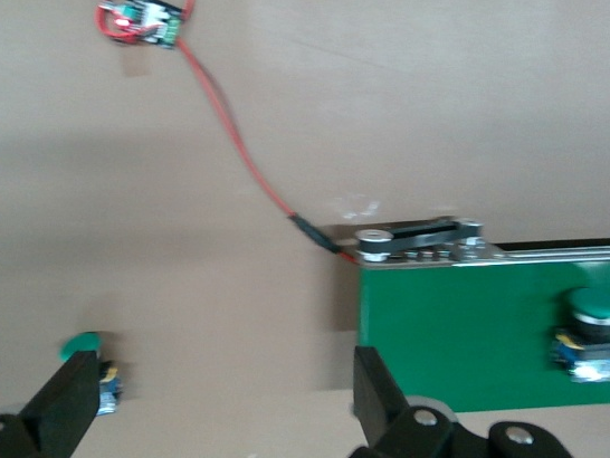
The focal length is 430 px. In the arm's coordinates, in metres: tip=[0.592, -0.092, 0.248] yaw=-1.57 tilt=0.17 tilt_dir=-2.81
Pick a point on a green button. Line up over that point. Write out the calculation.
Green button: pixel (591, 301)
Going straight down, the gripper lands at: (229, 194)
Gap right in the picture ≈ 0.318 m
Gap up in the picture ≈ -0.092 m
Picture right, in the arm's axes = (cos(yaw), sin(yaw)) = (cos(-1.57), sin(-1.57)) = (0.001, -1.000)
Picture up, in the arm's axes = (-sin(yaw), cos(yaw)) = (1.000, 0.001)
Move = gap right · picture right + gap up · picture up = 0.318 · (0.001, -1.000) + (-0.092) · (1.000, 0.001) = (-0.092, -0.318) m
New position = tip + move = (0.592, -0.092) + (-0.092, -0.318) = (0.500, -0.410) m
Length of the move = √((-0.092)² + (-0.318)²) = 0.331 m
Lined up already (within 0.02 m)? 0.331 ≥ 0.02, so no
